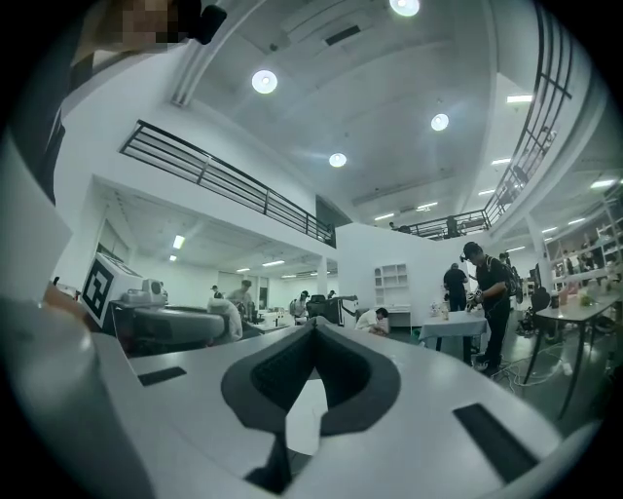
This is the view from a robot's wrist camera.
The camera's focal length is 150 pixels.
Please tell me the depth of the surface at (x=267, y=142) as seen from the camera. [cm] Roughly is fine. It's 434 cm away.
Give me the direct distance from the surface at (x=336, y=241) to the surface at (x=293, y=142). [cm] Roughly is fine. 402 cm
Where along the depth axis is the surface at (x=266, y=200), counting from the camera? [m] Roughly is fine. 3.85 m.
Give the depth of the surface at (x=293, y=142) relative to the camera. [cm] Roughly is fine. Maybe 449 cm.
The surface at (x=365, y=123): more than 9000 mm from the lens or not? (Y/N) N
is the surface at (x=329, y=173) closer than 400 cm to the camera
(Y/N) N
